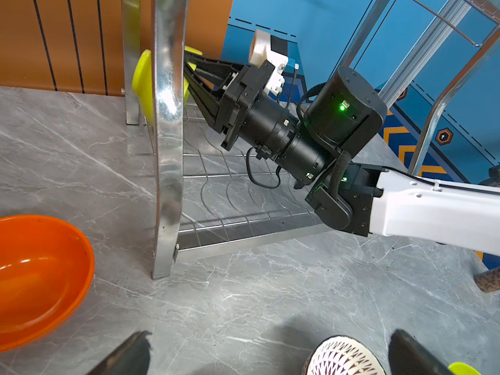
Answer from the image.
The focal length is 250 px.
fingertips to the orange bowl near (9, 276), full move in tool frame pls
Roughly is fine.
It's 24 centimeters to the left, 7 centimeters down and 11 centimeters forward.
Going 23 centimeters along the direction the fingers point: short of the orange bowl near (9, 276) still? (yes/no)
No.
